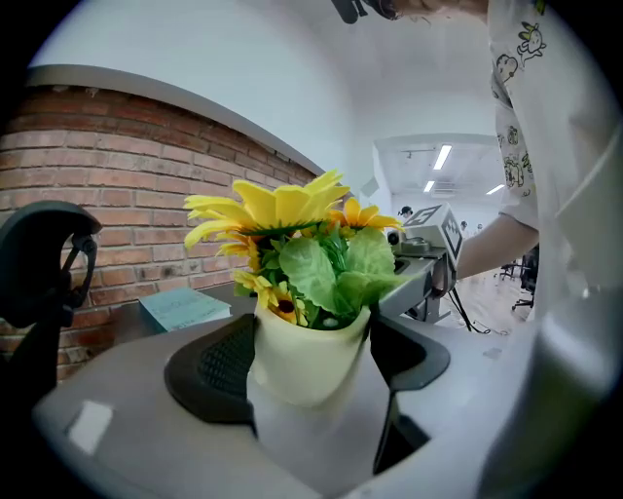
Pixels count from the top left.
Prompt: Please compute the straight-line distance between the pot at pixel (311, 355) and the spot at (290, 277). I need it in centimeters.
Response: 5.4 cm.

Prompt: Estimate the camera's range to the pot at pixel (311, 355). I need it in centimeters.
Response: 8.3 cm.

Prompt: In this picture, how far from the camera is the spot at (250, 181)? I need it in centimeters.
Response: 63.5 cm.

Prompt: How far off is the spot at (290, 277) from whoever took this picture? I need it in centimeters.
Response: 9.2 cm.

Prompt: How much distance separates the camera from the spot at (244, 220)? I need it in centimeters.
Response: 8.4 cm.

